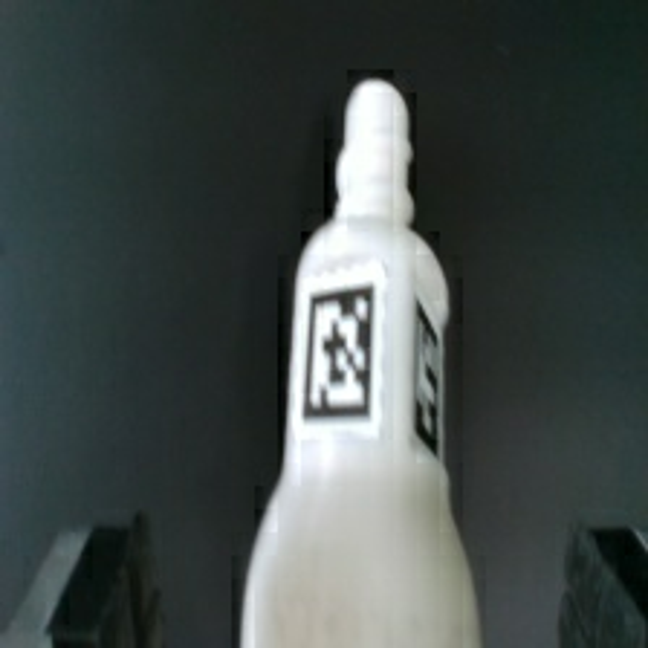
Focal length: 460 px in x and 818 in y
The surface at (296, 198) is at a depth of 162 mm.
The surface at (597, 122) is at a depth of 176 mm.
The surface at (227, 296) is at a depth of 156 mm.
